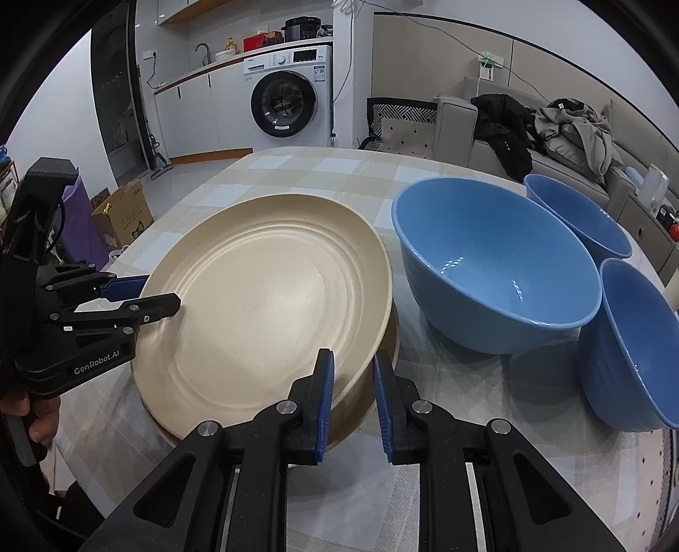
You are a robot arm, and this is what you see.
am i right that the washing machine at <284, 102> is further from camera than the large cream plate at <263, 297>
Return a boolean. True
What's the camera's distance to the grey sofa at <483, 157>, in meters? 1.199 m.
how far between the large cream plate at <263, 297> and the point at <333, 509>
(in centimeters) 16.6 cm.
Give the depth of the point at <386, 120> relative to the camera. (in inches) 74.0 in.
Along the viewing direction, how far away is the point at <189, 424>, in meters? 0.126 m.
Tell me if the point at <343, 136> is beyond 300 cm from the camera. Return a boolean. False
